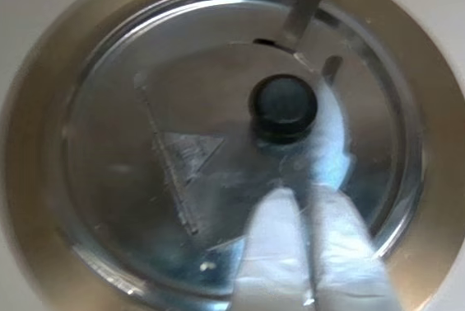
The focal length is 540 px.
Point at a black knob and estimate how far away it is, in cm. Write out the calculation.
Position in the image: (285, 106)
Edges: (280, 74), (286, 145)
Span in pixels = √((286 - 280)² + (145 - 74)²) = 71 px
Real span ≈ 4.6 cm
Depth = focal length · real span / span in pixels = 540 · 4.6 / 71 = 35.0 cm
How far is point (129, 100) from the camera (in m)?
0.352
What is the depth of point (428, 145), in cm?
35.2
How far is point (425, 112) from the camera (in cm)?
35.9
